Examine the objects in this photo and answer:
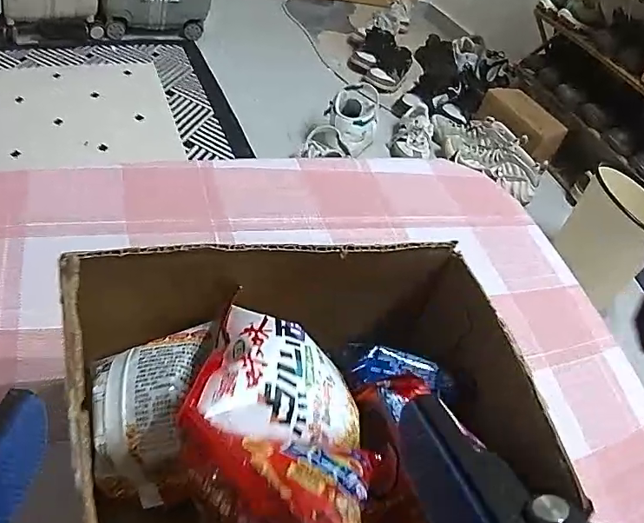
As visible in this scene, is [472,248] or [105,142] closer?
[472,248]

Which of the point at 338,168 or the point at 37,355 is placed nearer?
the point at 37,355

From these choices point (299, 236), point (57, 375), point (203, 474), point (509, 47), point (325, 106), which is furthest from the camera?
point (509, 47)

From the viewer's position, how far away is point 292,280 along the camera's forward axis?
1.007ft

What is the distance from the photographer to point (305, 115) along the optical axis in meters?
1.841

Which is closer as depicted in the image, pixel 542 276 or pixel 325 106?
pixel 542 276

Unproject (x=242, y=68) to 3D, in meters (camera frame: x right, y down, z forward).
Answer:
(-0.291, -0.752, 1.973)

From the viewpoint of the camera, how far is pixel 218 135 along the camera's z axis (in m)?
1.603

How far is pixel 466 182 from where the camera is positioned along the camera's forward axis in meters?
0.633

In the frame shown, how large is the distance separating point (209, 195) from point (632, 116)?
6.702 ft

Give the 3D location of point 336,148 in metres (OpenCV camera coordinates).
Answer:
(0.052, -0.368, 1.726)

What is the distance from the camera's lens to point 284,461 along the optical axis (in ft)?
0.684

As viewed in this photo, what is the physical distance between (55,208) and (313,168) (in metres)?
0.266

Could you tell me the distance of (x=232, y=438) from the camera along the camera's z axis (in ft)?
0.691

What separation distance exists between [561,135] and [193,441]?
2.149 metres

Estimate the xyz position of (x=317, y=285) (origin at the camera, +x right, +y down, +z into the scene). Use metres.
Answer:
(-0.003, 0.014, 0.317)

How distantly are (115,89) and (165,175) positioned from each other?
4.363ft

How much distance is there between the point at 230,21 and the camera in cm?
229.1

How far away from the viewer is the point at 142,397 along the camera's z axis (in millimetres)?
257

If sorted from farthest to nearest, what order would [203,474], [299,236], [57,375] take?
[299,236]
[57,375]
[203,474]

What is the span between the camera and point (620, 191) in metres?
1.507

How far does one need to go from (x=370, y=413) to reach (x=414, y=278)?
99 mm

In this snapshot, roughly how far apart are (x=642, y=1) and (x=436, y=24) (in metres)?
1.731
